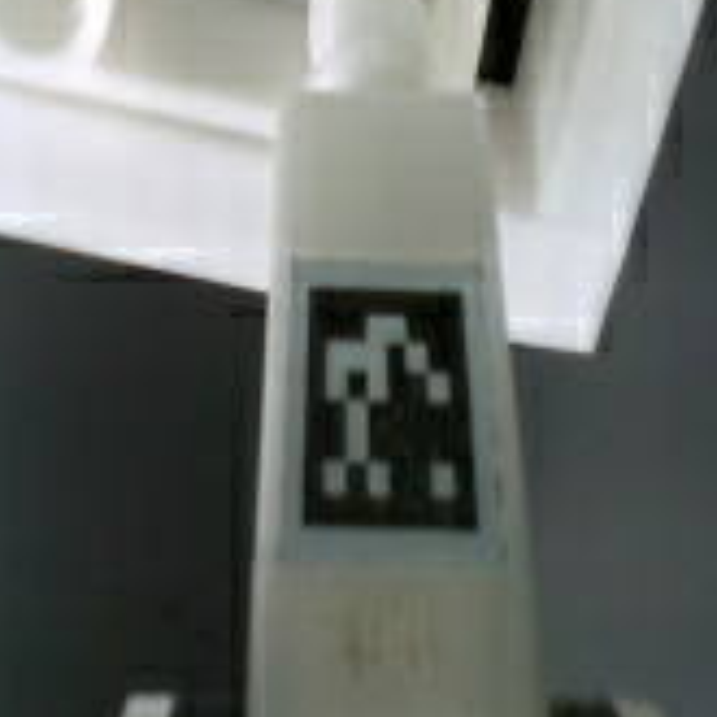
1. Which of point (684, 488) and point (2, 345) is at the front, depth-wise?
point (2, 345)
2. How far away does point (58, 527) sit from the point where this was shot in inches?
8.8
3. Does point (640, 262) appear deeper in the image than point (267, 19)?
yes
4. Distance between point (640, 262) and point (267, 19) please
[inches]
4.2
